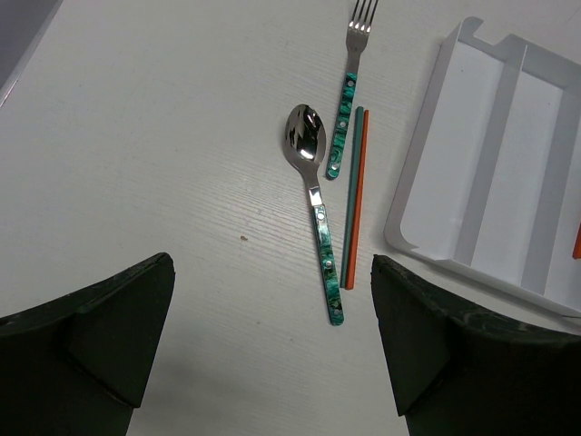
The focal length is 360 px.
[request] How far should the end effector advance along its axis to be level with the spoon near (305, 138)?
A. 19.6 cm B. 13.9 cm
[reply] A
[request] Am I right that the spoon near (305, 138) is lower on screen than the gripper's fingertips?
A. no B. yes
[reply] A
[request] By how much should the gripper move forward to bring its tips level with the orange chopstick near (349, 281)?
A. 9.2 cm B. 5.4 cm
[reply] A
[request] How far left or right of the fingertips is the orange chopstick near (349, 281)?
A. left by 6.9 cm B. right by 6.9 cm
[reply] B
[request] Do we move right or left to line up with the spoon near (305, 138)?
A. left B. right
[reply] B
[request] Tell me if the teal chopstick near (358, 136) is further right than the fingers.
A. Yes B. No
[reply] A
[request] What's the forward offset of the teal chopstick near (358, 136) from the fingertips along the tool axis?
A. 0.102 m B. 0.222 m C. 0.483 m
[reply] B
